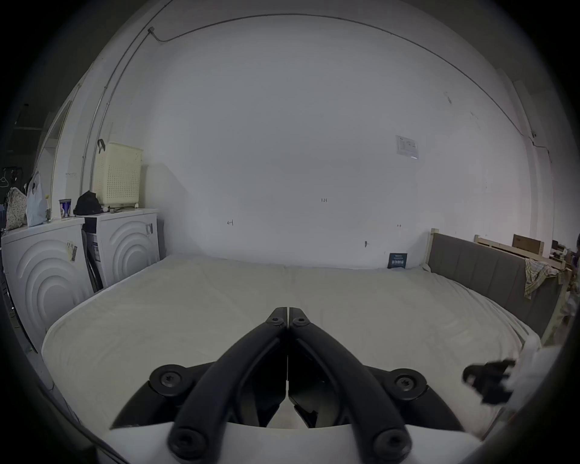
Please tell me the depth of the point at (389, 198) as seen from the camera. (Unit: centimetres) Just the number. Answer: 111.7
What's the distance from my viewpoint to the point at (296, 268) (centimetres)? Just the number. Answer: 108.2
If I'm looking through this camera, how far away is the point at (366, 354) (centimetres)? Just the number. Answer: 38.9
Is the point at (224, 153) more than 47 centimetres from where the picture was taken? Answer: Yep.
